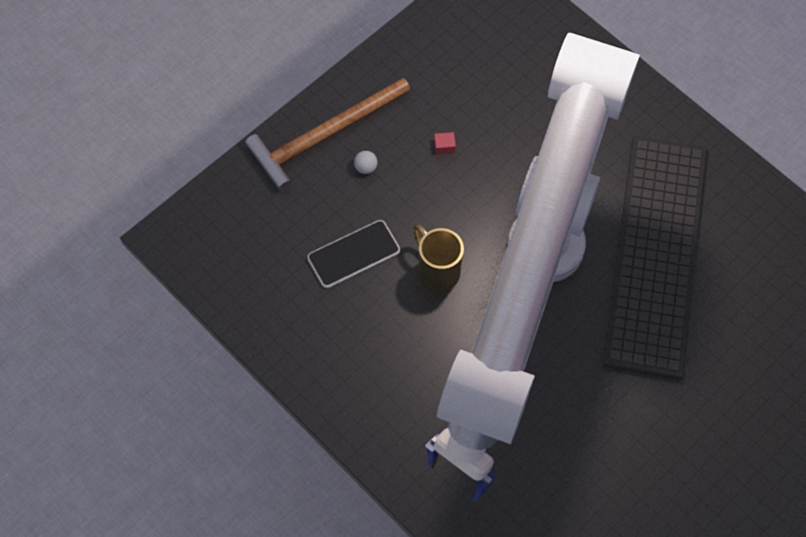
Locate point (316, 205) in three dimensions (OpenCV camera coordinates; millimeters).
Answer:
(-148, -108, 2348)

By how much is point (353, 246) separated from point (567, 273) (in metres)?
0.36

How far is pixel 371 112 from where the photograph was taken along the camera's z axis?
2417 mm

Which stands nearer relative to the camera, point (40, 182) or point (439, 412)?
point (439, 412)

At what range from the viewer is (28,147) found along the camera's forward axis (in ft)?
10.14

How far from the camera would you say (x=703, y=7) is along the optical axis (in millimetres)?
3258

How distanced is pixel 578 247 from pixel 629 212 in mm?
119

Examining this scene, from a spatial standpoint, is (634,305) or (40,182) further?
(40,182)

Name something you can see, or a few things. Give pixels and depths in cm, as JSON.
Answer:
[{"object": "mug", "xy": [439, 258], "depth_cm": 230.4}, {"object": "block", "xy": [444, 143], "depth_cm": 237.2}]

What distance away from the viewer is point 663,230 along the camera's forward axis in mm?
2314

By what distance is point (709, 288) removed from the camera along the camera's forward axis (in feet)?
7.51

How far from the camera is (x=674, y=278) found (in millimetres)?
2277

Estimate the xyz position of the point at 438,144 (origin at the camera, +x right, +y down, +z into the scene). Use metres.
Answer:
(0.062, -0.215, 2.371)

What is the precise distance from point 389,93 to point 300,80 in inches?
31.23

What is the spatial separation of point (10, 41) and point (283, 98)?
0.67 m

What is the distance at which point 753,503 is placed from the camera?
2136 millimetres

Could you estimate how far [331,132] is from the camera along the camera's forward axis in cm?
239.0
